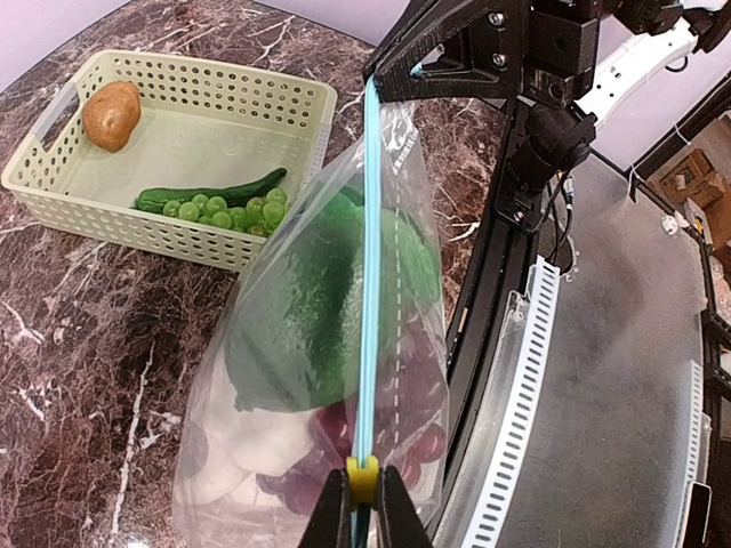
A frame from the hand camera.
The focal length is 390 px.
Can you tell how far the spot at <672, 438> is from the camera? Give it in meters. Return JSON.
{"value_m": 0.403}

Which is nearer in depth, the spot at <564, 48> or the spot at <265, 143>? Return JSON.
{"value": "spot at <564, 48>"}

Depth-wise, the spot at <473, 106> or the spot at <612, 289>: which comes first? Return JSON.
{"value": "spot at <612, 289>"}

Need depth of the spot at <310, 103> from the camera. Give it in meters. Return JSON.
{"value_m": 0.403}

